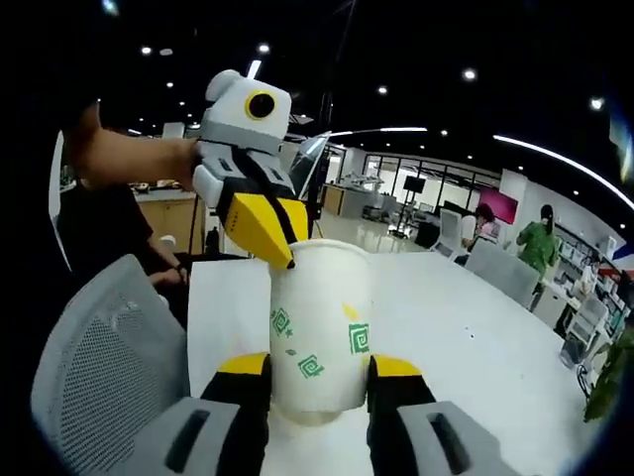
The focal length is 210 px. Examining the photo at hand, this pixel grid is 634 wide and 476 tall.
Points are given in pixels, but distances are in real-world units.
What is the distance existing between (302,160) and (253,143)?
1.886 ft

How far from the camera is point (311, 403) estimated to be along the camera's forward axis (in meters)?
0.07

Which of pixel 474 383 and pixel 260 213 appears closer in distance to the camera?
pixel 260 213

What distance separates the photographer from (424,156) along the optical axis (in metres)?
4.91

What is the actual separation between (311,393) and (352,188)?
5376 millimetres

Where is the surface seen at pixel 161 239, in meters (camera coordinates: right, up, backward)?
(-0.787, 0.083, -0.843)

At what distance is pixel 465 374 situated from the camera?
293 millimetres

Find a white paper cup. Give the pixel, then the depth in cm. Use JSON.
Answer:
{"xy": [319, 317], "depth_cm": 9.4}

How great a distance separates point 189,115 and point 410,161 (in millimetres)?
6654

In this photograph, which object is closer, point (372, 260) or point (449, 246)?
point (372, 260)

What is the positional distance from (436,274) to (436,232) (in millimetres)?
3758

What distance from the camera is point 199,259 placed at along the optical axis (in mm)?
850

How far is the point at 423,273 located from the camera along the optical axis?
2.496ft

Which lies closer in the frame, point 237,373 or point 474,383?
point 237,373

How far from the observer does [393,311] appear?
48.1cm

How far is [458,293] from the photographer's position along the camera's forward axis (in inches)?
25.46

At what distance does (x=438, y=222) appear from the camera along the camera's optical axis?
13.239ft

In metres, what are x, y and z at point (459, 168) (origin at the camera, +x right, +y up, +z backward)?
(3.876, 2.405, -4.394)
